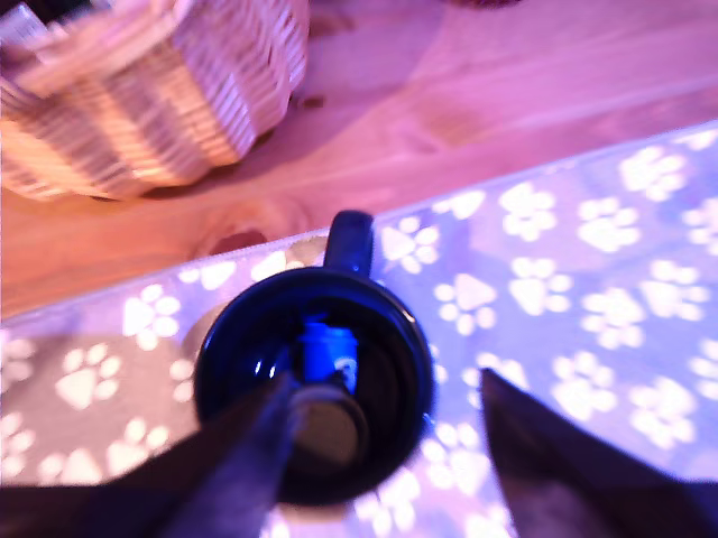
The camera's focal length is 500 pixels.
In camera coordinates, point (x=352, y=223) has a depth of 20.0 cm.
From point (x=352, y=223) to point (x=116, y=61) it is 10.1 cm.
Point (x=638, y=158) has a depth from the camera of 29.1 cm.
